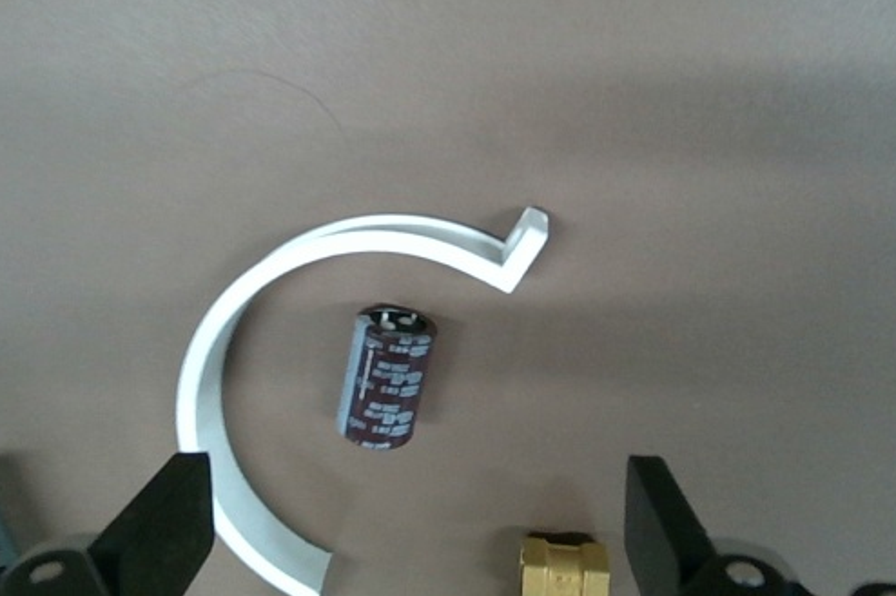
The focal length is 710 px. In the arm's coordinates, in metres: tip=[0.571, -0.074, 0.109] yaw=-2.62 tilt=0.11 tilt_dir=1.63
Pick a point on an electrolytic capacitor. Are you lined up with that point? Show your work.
Electrolytic capacitor: at (389, 377)
Going straight down, the gripper lands at: (451, 333)
Error right in the picture ≈ -0.020 m
Error up in the picture ≈ -0.007 m
Picture right, in the arm's axes = (cos(yaw), sin(yaw)) = (cos(-2.62), sin(-2.62)) = (-0.867, -0.498)
Picture up, in the arm's axes = (-sin(yaw), cos(yaw)) = (0.498, -0.867)
Move = error right × picture right + error up × picture up = -0.020 × (-0.867, -0.498) + (-0.007) × (0.498, -0.867) = (0.014, 0.016) m
Goal = tip + move = (0.571, -0.074) + (0.014, 0.016) = (0.585, -0.058) m
Distance to move = √(0.014² + 0.016²) = 0.021 m
Lined up (within 0.02 m)? 0.021 ≥ 0.02, so no
